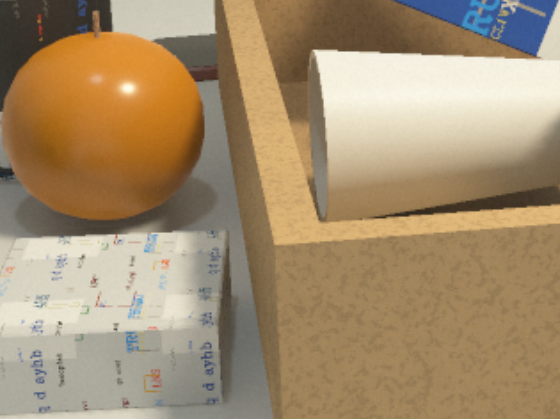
### What is the depth value of the point at (292, 272)? Give it in inches. Roughly is fine.
16 inches.

### When you look at this photo, can you tell me which of the two, the box seen at (105, 324) or the cup seen at (434, 130), is positioned farther away from the camera that took it?
The cup.

### Which is nearer to us in this shot, the point at (397, 222) or the point at (121, 16)?
The point at (397, 222).

### Tell me which of the point at (223, 277) and the point at (504, 50) is more distant from the lens.
The point at (504, 50).

### closer one? the point at (525, 91) / the point at (265, 130)
The point at (265, 130).

### How much distance lies between the point at (121, 16) and the cup seen at (434, 130), point to point? Give it in inches. Roughly is fine.
16 inches.

